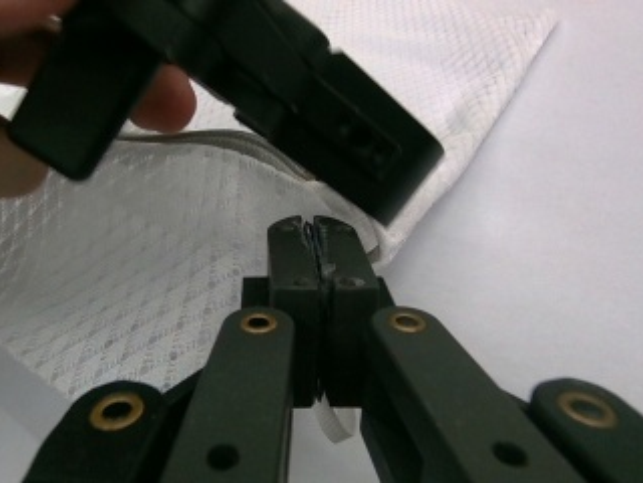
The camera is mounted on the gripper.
Q1. Tell me how far into the scene the spot at <384, 81> sits, measured from the camera. In mm, please.
A1. 260 millimetres

Q2. Estimate, in the real 3D scene, the distance from the spot at <43, 224> to the spot at <19, 391>. In mm, please.
A2. 72 millimetres

Q3. Which one is less deep in the scene, the spot at <593, 73> or the spot at <282, 357>?
A3. The spot at <282, 357>

Q4. What's the depth to the spot at <591, 437>? In mm, please.
A4. 54 millimetres

Q5. What's the spatial distance between the spot at <593, 73> and the spot at <157, 260>? In mm, please.
A5. 259 millimetres

Q6. Need depth of the spot at <19, 391> from the camera. In mm, please.
A6. 139 millimetres

Q7. What's the z-distance of the spot at <43, 224> from the camera? In mm, please.
A7. 178 millimetres

Q8. Check whether the distance from the camera to the spot at <157, 260> is below 200 millimetres.
A8. Yes

